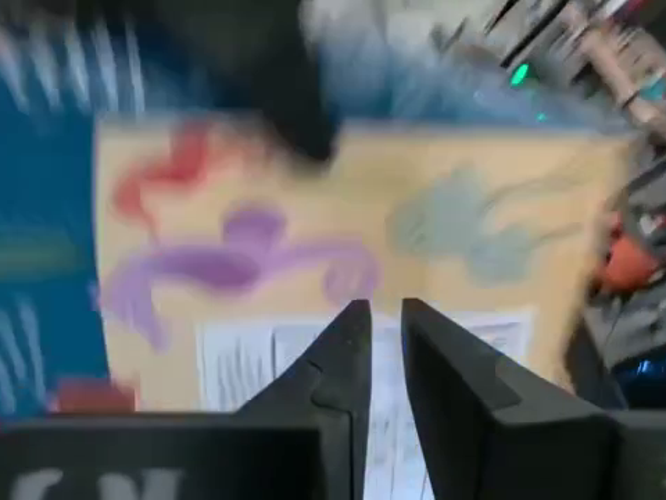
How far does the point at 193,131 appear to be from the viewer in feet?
0.388

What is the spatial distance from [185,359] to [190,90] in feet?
0.249

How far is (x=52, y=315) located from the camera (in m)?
0.122

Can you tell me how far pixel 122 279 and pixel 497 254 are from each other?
0.368 ft

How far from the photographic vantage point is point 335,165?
123 millimetres

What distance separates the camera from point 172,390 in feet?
0.444

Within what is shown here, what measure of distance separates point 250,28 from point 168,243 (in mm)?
60

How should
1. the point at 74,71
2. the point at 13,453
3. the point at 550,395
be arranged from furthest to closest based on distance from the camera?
the point at 74,71 → the point at 550,395 → the point at 13,453

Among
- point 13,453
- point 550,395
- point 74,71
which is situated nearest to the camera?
point 13,453

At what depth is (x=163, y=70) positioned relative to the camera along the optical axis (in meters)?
0.112

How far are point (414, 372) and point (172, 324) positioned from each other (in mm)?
74

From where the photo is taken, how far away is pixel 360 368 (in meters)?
0.076

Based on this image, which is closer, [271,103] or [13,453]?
[13,453]

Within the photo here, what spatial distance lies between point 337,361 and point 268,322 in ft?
0.226

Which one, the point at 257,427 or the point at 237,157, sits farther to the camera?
the point at 237,157

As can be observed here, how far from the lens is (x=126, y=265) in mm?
123

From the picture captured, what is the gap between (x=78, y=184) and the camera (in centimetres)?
11.5

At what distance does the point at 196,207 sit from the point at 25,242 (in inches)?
1.70

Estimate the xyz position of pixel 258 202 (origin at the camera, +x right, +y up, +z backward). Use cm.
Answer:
(-2.1, 1.4, -12.7)

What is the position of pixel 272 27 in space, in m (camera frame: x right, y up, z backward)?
(-0.014, 0.053, -0.106)

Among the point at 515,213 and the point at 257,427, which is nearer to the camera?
the point at 257,427

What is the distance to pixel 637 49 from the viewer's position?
8.951 ft

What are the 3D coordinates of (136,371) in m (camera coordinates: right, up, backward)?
(-0.057, -0.036, -0.132)
